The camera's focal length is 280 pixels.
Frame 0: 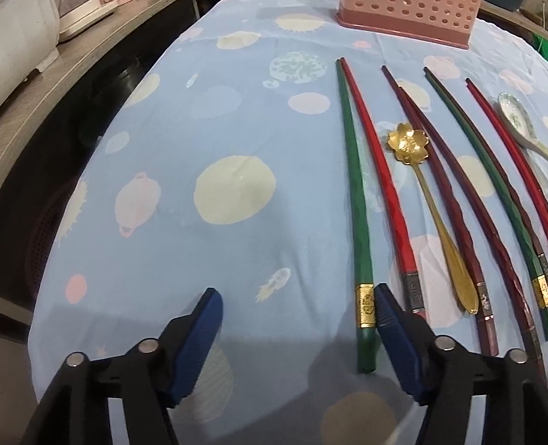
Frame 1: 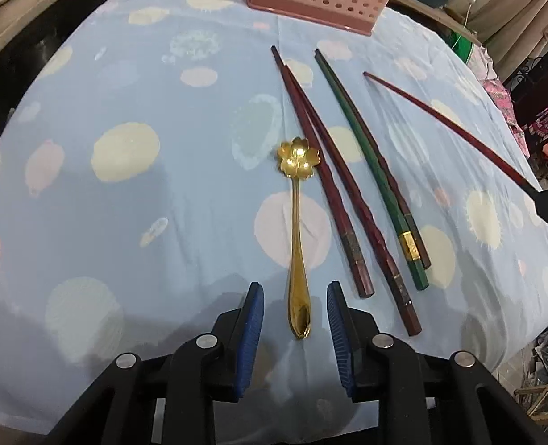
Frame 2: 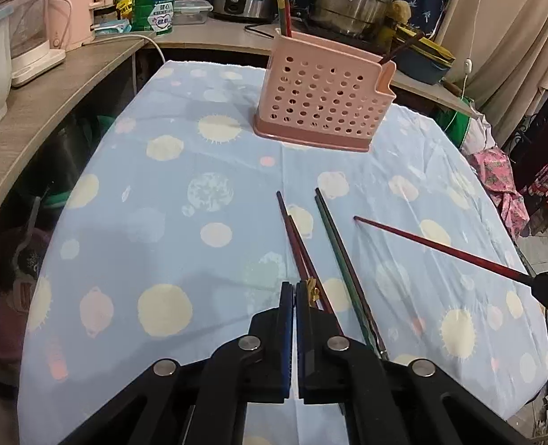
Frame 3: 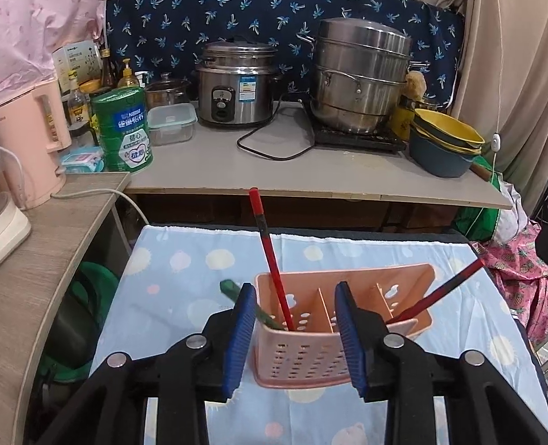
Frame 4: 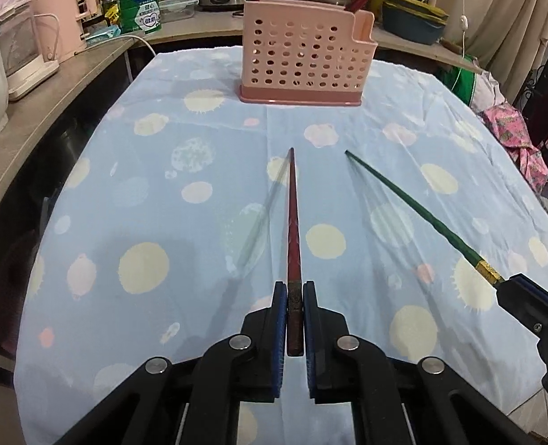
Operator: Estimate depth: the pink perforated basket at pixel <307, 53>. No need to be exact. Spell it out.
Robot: Thirty centimetres
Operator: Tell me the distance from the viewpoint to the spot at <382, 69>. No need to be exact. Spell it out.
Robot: Forty-nine centimetres
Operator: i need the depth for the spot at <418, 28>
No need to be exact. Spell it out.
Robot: Sixty-two centimetres
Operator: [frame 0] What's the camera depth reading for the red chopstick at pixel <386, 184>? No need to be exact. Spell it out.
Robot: Fourteen centimetres
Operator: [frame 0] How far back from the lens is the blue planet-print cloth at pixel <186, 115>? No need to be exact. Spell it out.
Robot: Nineteen centimetres
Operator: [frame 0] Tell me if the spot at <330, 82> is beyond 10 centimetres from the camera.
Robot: Yes
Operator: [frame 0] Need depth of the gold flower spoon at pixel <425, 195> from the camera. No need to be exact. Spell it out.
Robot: Fourteen centimetres
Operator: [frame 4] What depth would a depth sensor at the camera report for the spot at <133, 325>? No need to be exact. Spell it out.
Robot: Eighteen centimetres
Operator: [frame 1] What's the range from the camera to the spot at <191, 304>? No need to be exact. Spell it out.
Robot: Twelve centimetres
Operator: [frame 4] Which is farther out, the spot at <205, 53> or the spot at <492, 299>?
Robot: The spot at <205, 53>
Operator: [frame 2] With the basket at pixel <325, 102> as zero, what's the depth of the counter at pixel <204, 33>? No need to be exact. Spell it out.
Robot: Thirty centimetres
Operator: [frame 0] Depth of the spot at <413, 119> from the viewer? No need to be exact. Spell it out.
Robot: Seventeen centimetres
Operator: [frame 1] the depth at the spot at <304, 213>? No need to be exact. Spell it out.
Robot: Sixteen centimetres
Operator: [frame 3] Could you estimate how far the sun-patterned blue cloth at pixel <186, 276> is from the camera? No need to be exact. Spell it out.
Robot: Thirty-nine centimetres
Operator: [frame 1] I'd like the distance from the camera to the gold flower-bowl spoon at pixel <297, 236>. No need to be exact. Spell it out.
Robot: Fifteen centimetres
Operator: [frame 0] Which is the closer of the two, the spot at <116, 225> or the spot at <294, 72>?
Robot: The spot at <116, 225>
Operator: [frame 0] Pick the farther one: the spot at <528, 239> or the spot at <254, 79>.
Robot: The spot at <254, 79>
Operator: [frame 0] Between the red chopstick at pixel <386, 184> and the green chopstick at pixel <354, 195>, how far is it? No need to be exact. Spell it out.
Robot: Two centimetres
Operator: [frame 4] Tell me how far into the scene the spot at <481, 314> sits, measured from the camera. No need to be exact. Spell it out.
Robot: Nineteen centimetres
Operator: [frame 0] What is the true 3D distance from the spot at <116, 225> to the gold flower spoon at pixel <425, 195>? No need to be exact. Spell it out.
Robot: Eighteen centimetres
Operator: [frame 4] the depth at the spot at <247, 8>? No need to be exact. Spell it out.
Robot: Twenty-five centimetres
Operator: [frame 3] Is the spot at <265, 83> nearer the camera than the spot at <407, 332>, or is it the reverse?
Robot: The spot at <407, 332>
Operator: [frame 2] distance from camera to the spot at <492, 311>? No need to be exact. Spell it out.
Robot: Twenty-six centimetres
